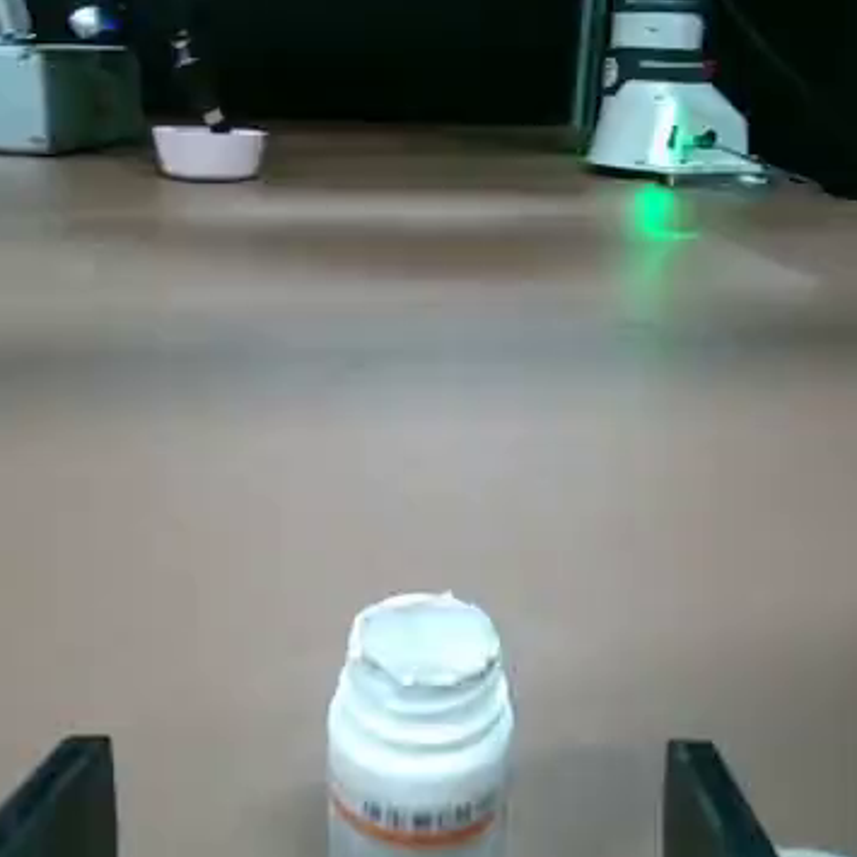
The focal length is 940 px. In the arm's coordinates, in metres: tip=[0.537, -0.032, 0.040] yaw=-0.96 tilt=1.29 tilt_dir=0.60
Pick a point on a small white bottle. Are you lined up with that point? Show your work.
Small white bottle: at (421, 800)
Going straight down, the gripper lands at: (396, 765)
Offset right in the image ≈ 0.005 m
Offset up in the image ≈ -0.002 m
Image right, in the arm's axes = (cos(yaw), sin(yaw)) = (cos(-0.96), sin(-0.96)) = (0.574, -0.819)
Image up, in the arm's axes = (-sin(yaw), cos(yaw)) = (0.819, 0.574)
Move = offset right × image right + offset up × image up = 0.005 × (0.574, -0.819) + (-0.002) × (0.819, 0.574) = (0.001, -0.005) m
Goal = tip + move = (0.537, -0.032) + (0.001, -0.005) = (0.538, -0.037) m
Distance to move = √(0.001² + (-0.005)²) = 0.005 m
Lined up (within 0.02 m)? 0.005 < 0.02, so yes
